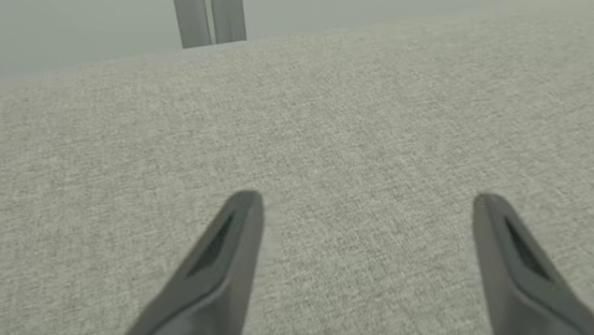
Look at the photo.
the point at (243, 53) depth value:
32.1 cm
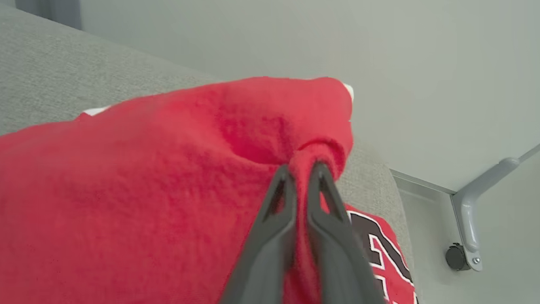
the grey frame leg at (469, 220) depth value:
75.0 cm
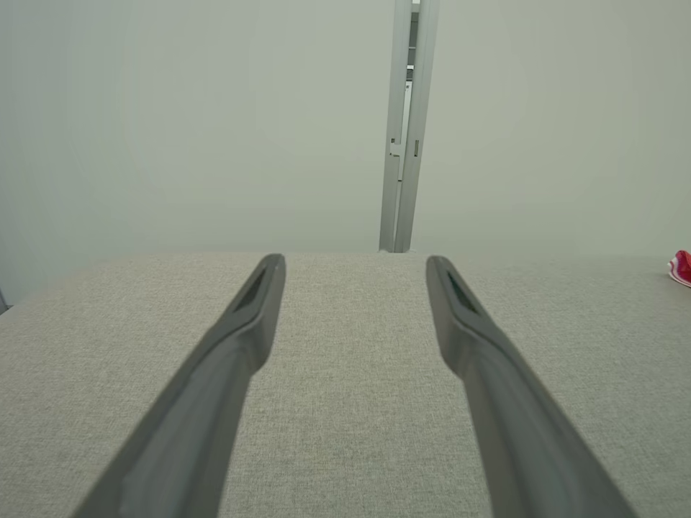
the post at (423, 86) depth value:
70.7 cm
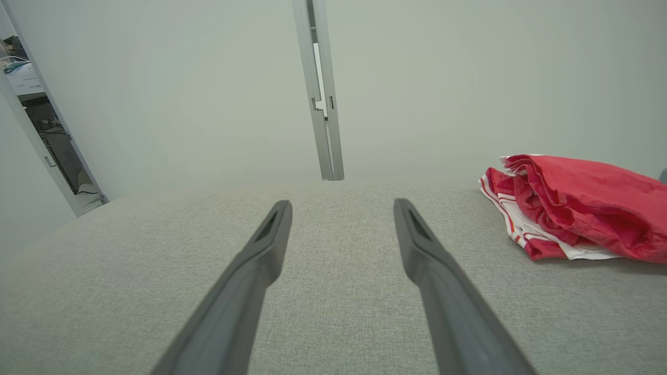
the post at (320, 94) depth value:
75.3 cm
